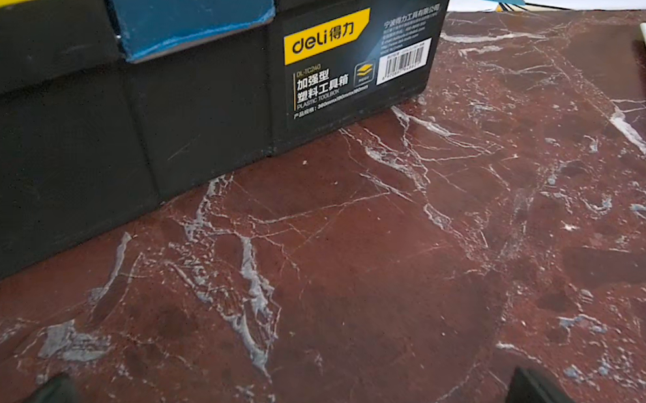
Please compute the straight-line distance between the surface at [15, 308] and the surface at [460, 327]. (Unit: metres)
0.208 m
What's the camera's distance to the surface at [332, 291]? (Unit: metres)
0.221 m
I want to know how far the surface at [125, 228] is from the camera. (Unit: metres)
0.236 m
